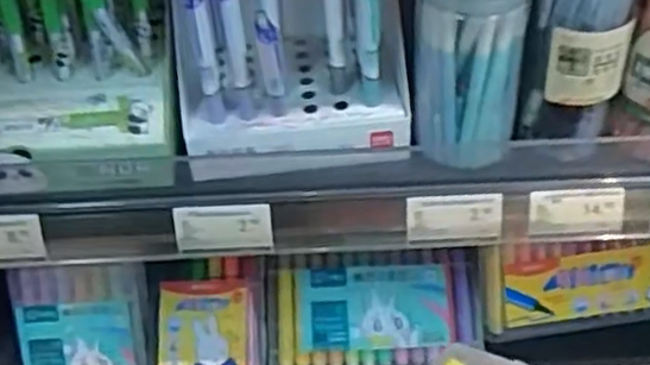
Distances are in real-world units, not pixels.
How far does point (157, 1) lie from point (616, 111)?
34.2cm

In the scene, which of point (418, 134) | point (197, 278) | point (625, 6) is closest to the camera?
point (625, 6)

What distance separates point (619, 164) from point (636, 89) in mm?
54

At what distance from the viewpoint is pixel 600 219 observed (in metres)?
0.556

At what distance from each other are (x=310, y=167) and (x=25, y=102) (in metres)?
0.194

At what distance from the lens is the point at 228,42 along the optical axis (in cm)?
51.0

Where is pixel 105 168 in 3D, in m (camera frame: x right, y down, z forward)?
(-0.144, -0.010, 0.539)

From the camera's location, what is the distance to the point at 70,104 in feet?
1.777

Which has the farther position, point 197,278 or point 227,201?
point 197,278

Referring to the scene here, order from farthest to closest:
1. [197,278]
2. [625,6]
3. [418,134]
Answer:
[197,278] → [418,134] → [625,6]

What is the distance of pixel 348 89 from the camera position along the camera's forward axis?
56.6cm

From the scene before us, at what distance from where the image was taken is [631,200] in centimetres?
55.4

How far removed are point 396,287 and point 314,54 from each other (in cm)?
25.2

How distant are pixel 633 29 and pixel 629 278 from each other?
325 mm

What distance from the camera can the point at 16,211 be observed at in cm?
55.6

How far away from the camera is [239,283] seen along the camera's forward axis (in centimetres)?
74.8

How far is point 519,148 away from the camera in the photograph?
0.535 metres

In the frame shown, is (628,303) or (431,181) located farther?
(628,303)

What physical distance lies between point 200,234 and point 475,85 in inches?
8.36

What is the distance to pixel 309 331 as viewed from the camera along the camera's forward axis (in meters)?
0.740

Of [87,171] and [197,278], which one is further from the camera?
[197,278]

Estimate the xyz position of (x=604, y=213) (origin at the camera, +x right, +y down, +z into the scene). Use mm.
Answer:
(195, 21, 553)

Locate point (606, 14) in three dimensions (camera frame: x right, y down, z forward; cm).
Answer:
(17.2, -10.3, 48.2)
